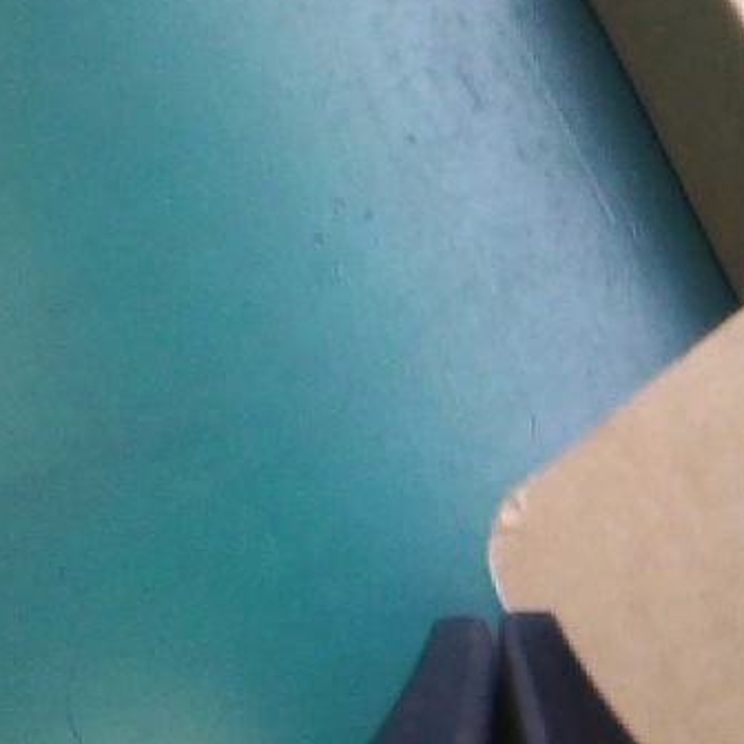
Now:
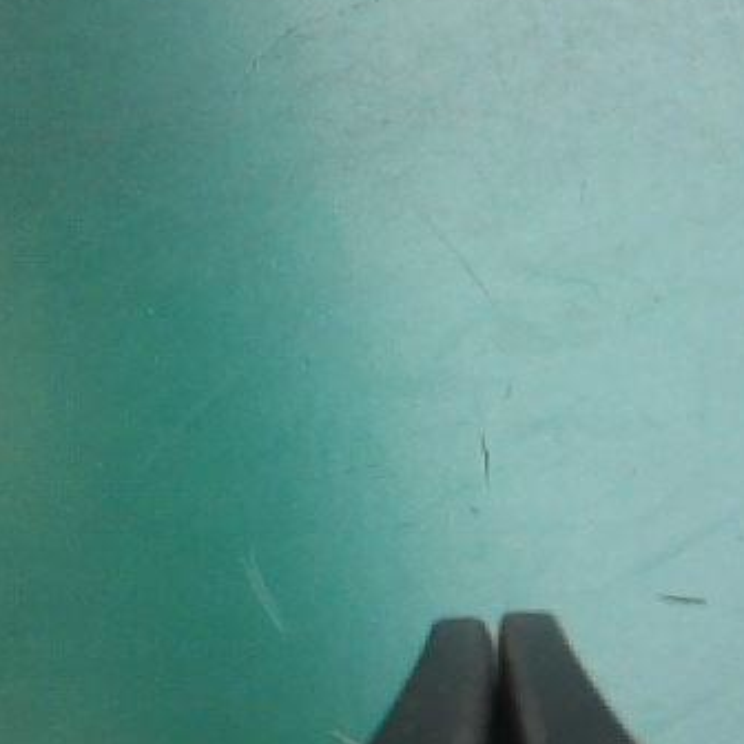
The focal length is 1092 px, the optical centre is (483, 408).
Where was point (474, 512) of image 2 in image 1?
hidden
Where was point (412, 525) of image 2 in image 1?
hidden
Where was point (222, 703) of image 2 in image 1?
out of view
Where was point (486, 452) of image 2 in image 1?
hidden
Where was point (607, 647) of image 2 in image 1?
out of view
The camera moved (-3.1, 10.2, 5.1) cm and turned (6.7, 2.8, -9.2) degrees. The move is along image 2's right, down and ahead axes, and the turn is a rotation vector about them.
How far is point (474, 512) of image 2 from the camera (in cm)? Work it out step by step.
Match in image 1: hidden, so can't triangulate
Depth ≈ 25.5 cm
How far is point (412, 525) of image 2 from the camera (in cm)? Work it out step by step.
Match in image 1: hidden, so can't triangulate
Depth ≈ 25.3 cm
